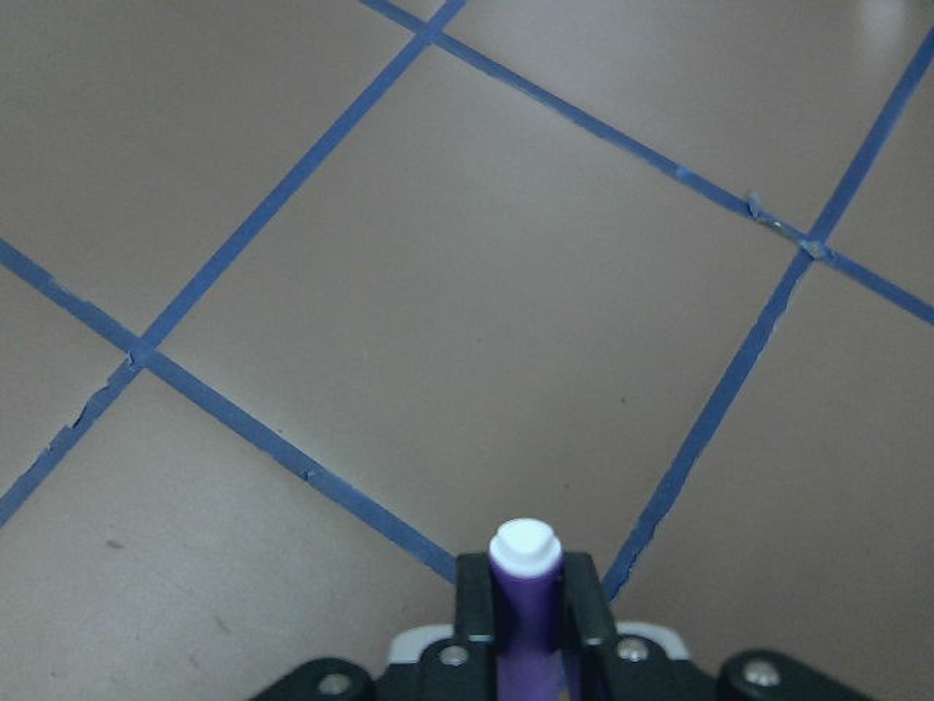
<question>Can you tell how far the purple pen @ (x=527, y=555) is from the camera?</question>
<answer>Maybe 5.5 in.</answer>
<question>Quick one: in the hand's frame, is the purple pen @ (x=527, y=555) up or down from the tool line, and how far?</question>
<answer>0.7 in up relative to the gripper axis.</answer>
